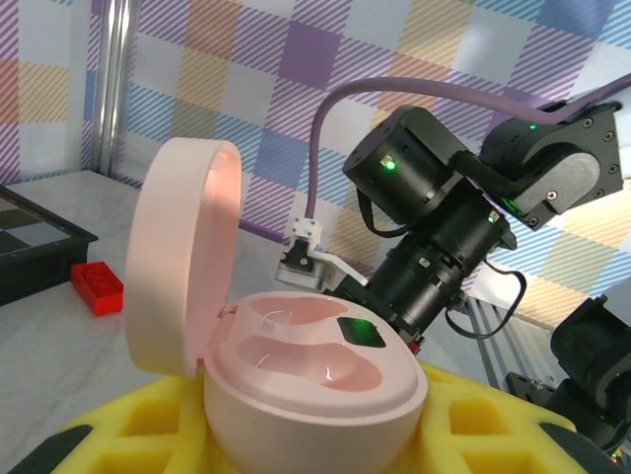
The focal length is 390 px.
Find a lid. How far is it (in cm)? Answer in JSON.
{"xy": [184, 226], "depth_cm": 5.5}
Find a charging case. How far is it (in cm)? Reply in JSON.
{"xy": [316, 389], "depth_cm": 5.6}
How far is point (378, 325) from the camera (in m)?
0.085
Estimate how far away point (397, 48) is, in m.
0.597
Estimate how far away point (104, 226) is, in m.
0.530
